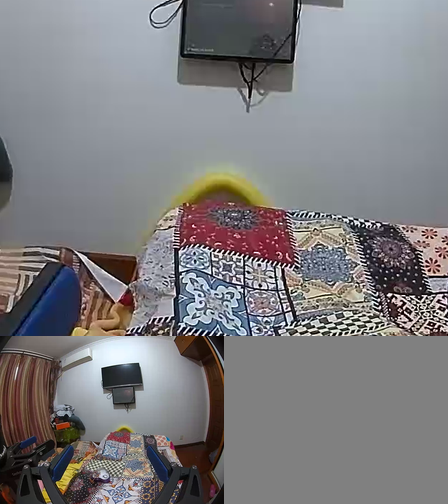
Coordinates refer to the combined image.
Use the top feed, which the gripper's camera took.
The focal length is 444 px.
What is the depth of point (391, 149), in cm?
167.8
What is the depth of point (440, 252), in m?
0.934
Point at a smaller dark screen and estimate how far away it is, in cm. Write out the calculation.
Pixel: (239, 19)
Opposite edges: (184, 16), (293, 22)
Size in pixels = sqrt((293 - 184)^2 + (22 - 16)^2) = 109 px
Actual size ≈ 37.8 cm
Depth = focal length * actual size / size in pixels = 444 * 37.8 / 109 = 154.0 cm
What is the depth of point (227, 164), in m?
1.644
